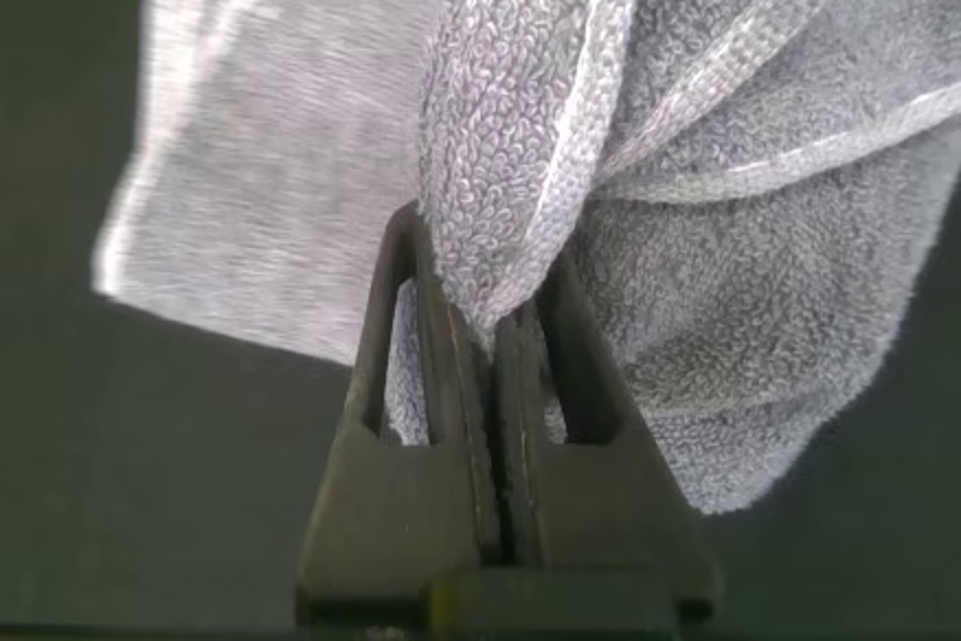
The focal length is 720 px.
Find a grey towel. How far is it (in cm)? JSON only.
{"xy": [733, 18], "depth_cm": 12.9}
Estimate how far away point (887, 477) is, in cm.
19.2
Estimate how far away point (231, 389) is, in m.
0.185
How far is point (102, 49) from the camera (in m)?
0.177
